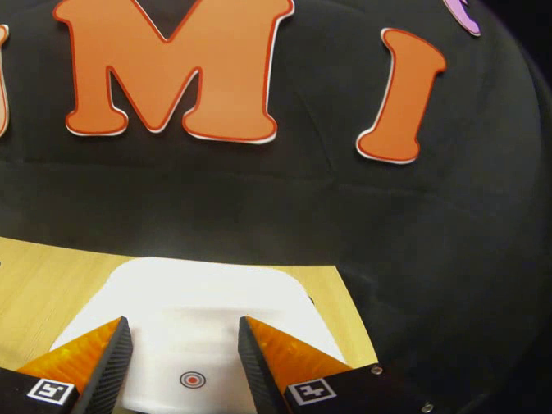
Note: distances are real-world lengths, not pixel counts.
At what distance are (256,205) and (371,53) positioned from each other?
1.219 ft

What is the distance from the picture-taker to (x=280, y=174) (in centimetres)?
44.7

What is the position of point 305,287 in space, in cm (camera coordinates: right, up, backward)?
(8.1, -21.2, -60.3)

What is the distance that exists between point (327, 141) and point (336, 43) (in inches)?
7.24

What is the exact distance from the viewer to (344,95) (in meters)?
0.37

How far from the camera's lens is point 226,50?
0.29 m

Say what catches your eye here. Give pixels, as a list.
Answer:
- white lid [198,319]

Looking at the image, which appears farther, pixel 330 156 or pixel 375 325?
pixel 375 325

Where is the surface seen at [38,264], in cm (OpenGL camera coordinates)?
(-54.6, -16.3, -41.6)

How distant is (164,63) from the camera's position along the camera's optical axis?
0.28 m

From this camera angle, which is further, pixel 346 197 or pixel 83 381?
pixel 346 197

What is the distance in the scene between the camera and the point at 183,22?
0.810 ft

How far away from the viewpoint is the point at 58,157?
332 millimetres

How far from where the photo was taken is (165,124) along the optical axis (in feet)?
1.12

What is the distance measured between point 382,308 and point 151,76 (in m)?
0.88

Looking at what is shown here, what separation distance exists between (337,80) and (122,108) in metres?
0.33

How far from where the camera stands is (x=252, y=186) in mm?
453

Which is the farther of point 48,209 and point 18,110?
point 48,209
